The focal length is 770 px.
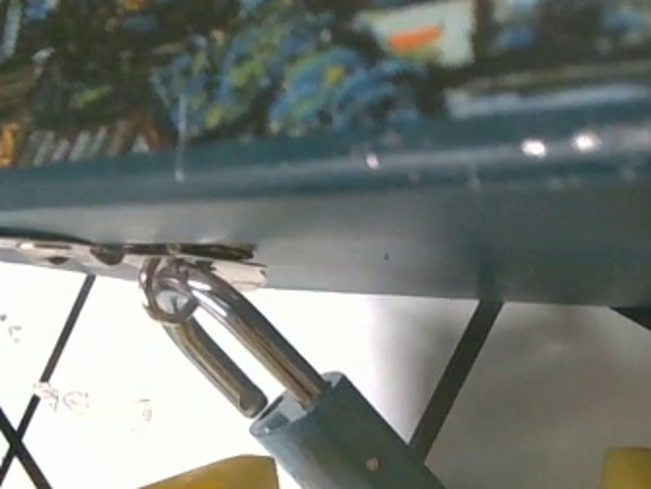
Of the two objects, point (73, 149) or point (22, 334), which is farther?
point (22, 334)

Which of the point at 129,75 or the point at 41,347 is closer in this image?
the point at 129,75

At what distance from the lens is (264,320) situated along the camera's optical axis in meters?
0.093

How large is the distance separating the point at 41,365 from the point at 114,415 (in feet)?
0.111

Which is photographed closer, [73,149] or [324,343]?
[73,149]

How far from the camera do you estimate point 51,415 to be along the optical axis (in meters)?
0.189

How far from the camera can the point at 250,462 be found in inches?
3.48

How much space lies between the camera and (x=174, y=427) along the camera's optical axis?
15.9 centimetres

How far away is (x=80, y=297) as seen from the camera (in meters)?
0.191

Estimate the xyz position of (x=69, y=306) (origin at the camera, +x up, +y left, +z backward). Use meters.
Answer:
(-0.015, 0.060, -0.193)

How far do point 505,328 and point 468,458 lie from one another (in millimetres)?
20

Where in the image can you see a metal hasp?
(92, 250)

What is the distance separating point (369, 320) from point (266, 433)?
0.042 meters

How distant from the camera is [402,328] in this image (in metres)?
0.125

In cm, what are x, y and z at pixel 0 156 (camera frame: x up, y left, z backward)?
(0.7, 2.5, -6.2)

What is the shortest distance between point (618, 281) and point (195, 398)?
0.335 ft

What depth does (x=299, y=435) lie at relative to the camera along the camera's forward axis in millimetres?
90

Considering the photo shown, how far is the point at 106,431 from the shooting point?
17.4cm

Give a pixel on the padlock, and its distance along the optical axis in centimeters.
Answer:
(361, 484), 9.2 centimeters
